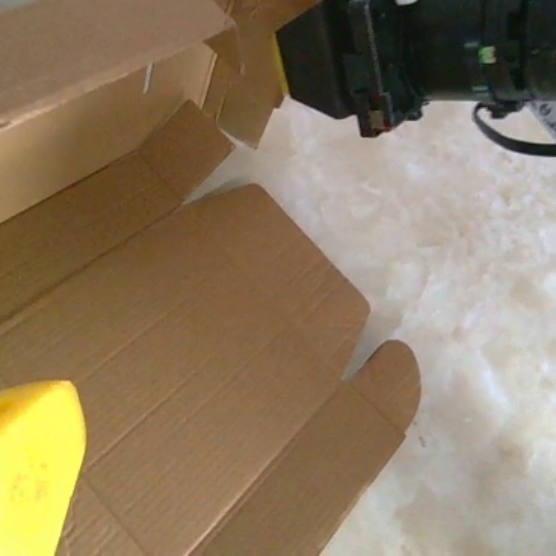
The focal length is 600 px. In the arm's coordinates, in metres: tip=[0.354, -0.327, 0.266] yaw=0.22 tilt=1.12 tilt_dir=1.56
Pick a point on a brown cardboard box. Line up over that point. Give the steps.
Brown cardboard box: pixel (33, 141)
Spot straight below the gripper: (103, 546)
Offset right in the image ~ -0.079 m
Offset up in the image ~ 0.170 m
Image right, in the arm's axes = (cos(yaw), sin(yaw)) = (cos(0.22), sin(0.22)) = (0.976, 0.218)
Image up, in the arm's axes = (-sin(yaw), cos(yaw)) = (-0.218, 0.976)
Move = offset right * image right + offset up * image up = -0.079 * (0.976, 0.218) + 0.170 * (-0.218, 0.976) = (-0.114, 0.149) m
New position = tip + move = (0.354, -0.327) + (-0.114, 0.149) = (0.240, -0.178) m
Length of the move = sqrt((-0.114)**2 + 0.149**2) = 0.188 m
Lined up before the move (within 0.02 m)? 0.188 >= 0.02, so no
